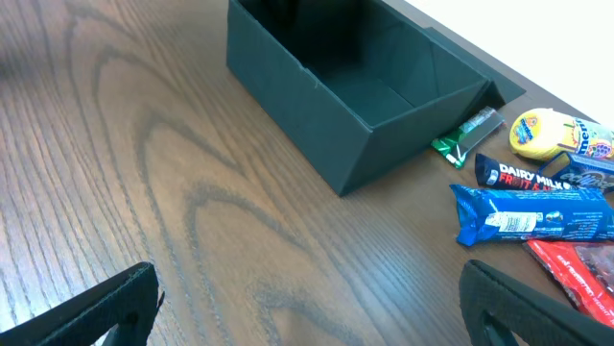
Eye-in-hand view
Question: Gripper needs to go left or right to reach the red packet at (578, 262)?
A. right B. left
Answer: A

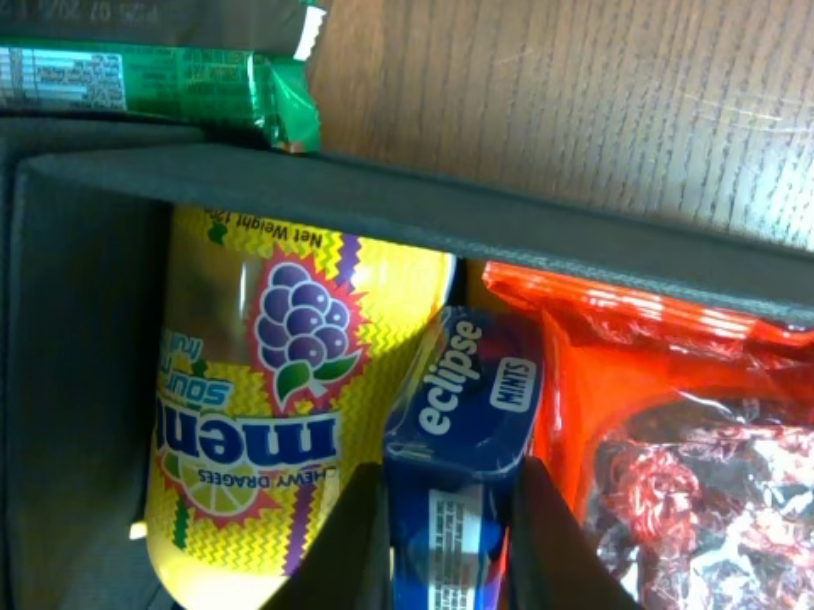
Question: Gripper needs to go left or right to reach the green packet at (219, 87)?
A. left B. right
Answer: A

